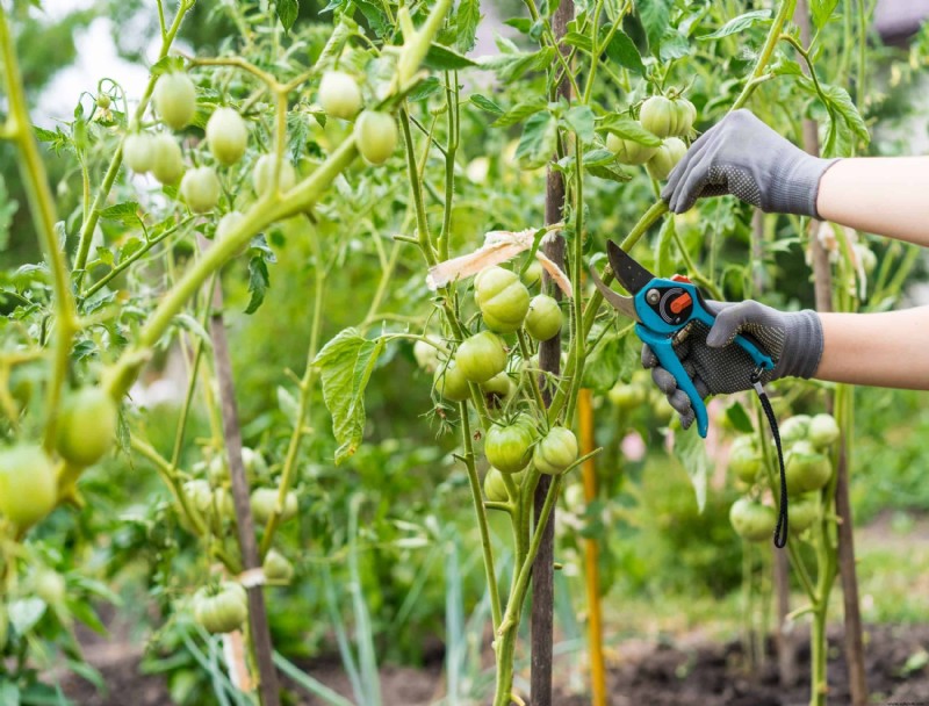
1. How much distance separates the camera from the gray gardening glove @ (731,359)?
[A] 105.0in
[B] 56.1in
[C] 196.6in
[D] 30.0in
B
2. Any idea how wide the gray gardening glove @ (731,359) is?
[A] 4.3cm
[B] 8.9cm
B
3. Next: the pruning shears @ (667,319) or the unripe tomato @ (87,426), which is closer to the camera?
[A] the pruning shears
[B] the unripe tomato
B
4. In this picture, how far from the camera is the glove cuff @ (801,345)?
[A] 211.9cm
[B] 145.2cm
B
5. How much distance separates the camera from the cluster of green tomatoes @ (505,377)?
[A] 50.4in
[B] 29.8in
A
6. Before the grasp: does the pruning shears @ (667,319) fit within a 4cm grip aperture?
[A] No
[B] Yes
A
